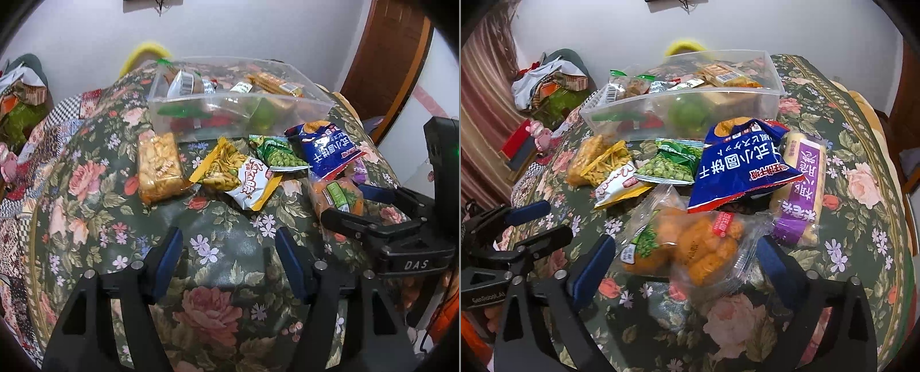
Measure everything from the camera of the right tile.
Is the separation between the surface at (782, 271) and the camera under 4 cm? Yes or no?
no

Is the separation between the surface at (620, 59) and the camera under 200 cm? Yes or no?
yes

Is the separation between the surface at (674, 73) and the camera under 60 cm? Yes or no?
yes

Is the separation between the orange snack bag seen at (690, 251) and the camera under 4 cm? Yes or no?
no

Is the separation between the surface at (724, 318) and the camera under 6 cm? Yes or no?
no

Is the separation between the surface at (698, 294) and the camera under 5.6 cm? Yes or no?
no

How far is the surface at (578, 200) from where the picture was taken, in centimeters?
about 21.1 cm

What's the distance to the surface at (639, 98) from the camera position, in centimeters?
about 16.9 cm

